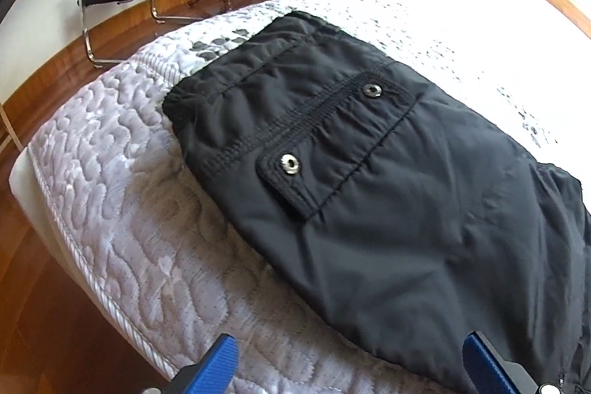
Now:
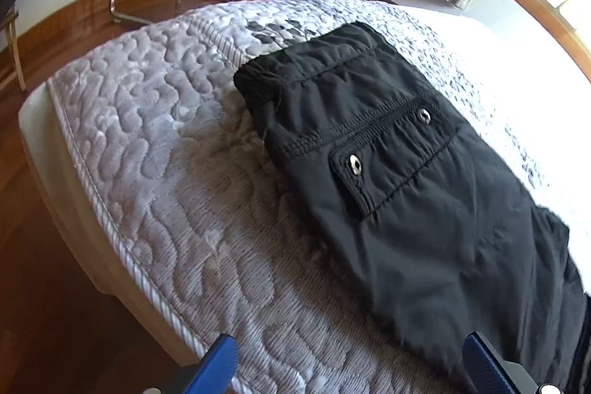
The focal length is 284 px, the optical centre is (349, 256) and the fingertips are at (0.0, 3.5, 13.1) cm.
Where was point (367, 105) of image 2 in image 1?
[303, 95]
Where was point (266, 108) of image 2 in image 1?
[186, 130]
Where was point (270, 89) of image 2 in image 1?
[189, 110]
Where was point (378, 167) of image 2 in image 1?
[321, 159]
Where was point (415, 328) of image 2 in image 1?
[389, 333]
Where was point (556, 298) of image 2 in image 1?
[574, 267]
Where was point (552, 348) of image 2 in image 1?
[578, 326]
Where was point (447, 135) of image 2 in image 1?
[405, 105]
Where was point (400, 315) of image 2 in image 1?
[366, 322]
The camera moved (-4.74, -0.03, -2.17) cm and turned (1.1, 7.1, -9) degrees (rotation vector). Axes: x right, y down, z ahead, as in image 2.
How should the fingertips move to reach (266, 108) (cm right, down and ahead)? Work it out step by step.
In image 1: (186, 130)
Lens distortion: too large to triangulate
Depth by eye ≈ 14.0 cm
Right of the camera ≈ -4.7 cm
Down from the camera ≈ -8.4 cm
From the fingertips = (right, down, depth) − fingertips = (-4.7, -8.4, 14.0) − (0.0, 3.5, 13.1) = (-4.7, -11.9, 0.9) cm
Is that point where the fingertips would close? no
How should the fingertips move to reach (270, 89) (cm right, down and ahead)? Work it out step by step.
In image 1: (189, 110)
Lens distortion: too large to triangulate
Depth by eye ≈ 14.0 cm
Right of the camera ≈ -4.6 cm
Down from the camera ≈ -9.8 cm
From the fingertips = (right, down, depth) − fingertips = (-4.6, -9.8, 14.0) − (0.0, 3.5, 13.1) = (-4.6, -13.3, 0.9) cm
Is that point where the fingertips would close? no
